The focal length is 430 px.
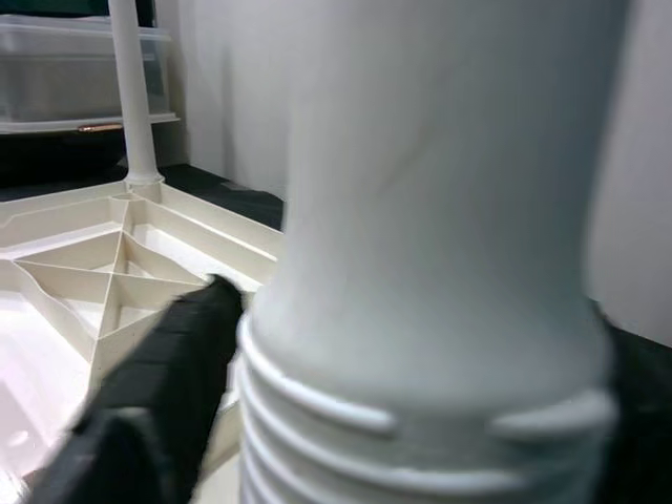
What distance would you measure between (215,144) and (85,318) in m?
0.479

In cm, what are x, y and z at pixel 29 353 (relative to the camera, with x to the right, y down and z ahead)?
(-21.4, 7.1, 29.6)

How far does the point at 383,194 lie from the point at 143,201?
1.664ft

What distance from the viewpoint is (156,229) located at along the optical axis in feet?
1.635

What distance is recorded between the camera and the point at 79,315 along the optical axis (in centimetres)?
32.8

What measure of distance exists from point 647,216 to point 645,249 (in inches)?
1.24

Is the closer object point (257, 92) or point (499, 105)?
point (499, 105)

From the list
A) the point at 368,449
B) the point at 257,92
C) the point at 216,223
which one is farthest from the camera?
the point at 257,92

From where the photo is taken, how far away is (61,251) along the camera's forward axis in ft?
1.258

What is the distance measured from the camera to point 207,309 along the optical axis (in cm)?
8.0

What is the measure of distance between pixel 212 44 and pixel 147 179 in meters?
0.255

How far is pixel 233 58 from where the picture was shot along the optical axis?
2.153ft

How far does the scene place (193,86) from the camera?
729 millimetres

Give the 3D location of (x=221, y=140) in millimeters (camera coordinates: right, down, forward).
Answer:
(-200, -190, 731)

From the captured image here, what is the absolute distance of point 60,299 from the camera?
345 millimetres

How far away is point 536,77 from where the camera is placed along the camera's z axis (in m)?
0.055

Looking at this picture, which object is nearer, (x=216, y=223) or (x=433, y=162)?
(x=433, y=162)

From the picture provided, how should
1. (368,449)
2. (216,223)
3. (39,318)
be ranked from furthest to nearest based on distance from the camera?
(216,223), (39,318), (368,449)

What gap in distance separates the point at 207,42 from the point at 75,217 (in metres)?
0.362

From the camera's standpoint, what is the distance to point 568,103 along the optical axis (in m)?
0.063

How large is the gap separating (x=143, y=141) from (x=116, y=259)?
0.844 feet

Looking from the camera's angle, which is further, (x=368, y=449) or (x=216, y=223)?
(x=216, y=223)

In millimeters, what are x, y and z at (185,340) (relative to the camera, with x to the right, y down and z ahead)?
(-24, 14, 68)
